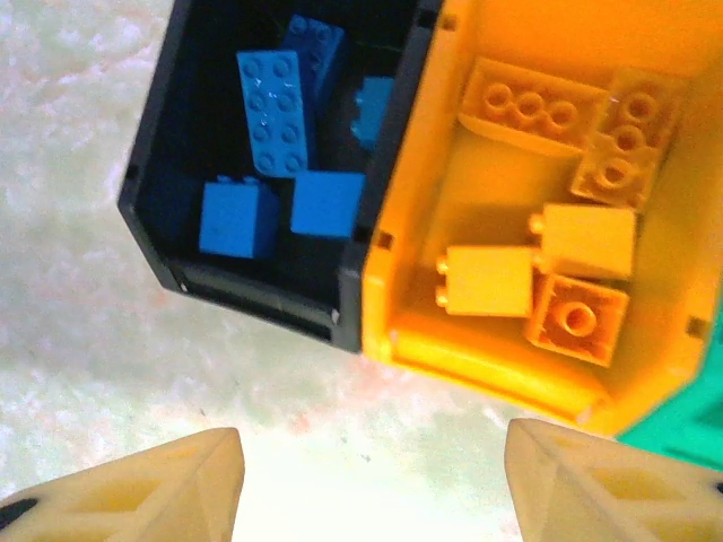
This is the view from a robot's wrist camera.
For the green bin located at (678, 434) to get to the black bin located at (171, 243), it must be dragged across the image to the left.
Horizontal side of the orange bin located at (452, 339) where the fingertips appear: left
